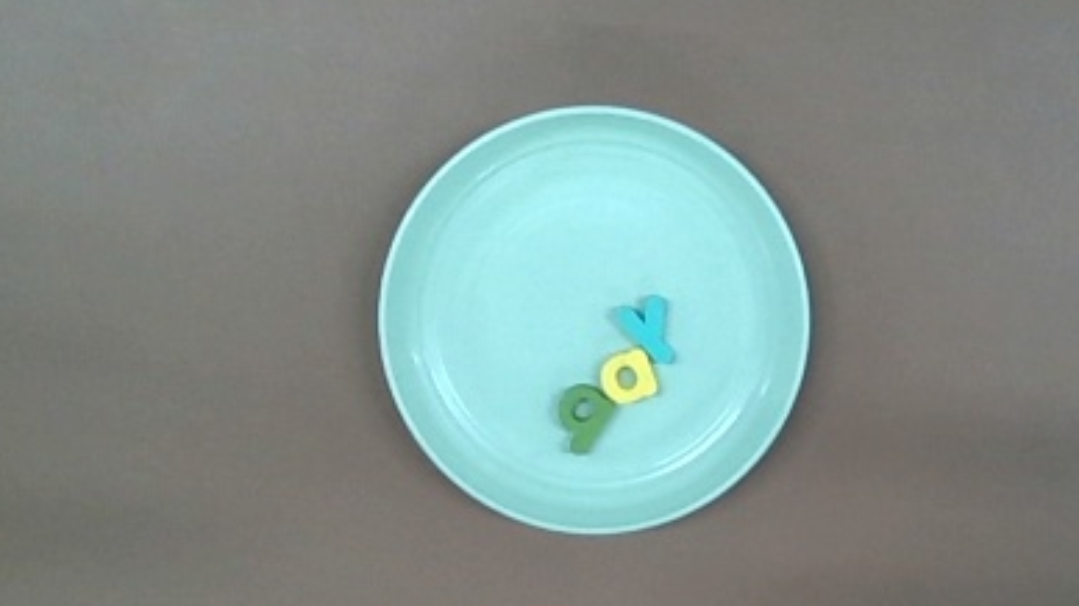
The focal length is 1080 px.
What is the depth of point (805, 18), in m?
0.486
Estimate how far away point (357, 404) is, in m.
0.536
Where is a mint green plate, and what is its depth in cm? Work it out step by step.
Position in the image: (588, 209)
Opposite edges: (379, 319), (807, 319)
Span in the image = 807 - 379 = 428 px
Actual span ≈ 19.8 cm
Depth = focal length * actual span / span in the image = 1080 * 19.8 / 428 = 50.0 cm
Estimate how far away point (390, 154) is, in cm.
50.5
